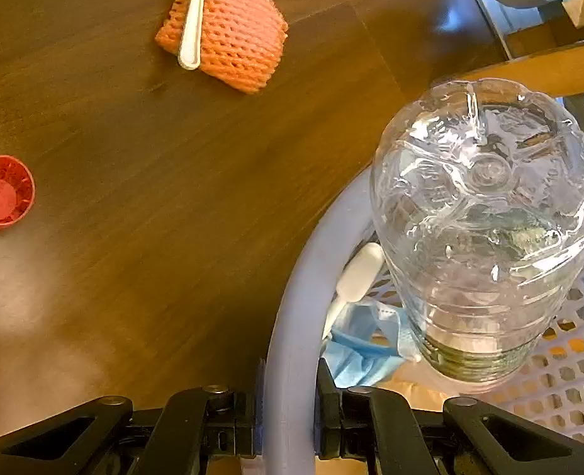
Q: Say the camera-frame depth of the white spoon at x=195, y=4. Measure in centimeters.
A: 28.7 cm
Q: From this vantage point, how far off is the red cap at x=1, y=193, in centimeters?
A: 21.0 cm
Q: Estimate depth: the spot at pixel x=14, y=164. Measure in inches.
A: 8.1 in
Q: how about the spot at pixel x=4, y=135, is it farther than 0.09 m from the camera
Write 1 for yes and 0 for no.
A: 1
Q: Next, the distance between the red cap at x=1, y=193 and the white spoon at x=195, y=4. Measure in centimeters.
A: 17.4 cm
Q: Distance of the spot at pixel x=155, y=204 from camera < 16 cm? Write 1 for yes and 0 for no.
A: 0
